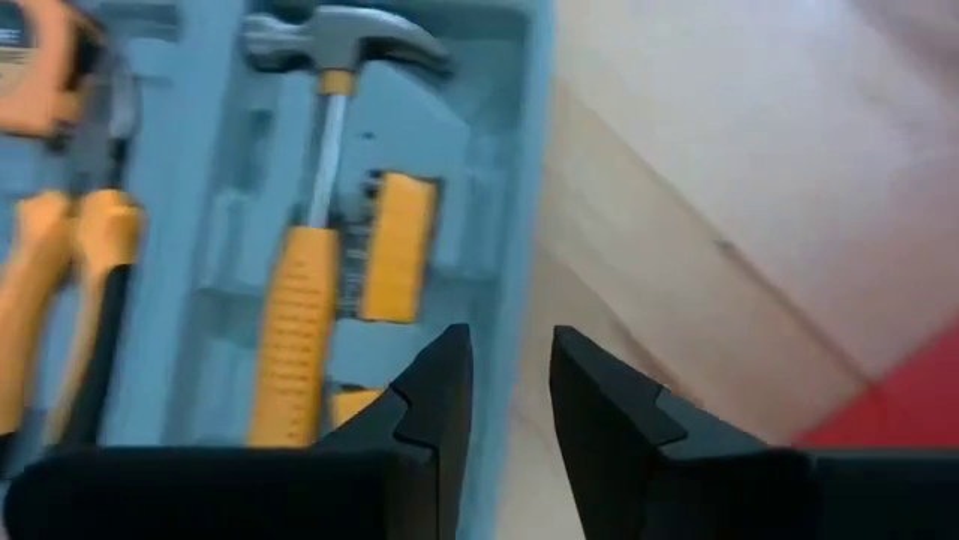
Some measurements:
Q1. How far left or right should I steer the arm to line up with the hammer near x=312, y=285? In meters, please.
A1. 0.067 to the left

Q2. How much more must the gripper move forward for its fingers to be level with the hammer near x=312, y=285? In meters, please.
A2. 0.056

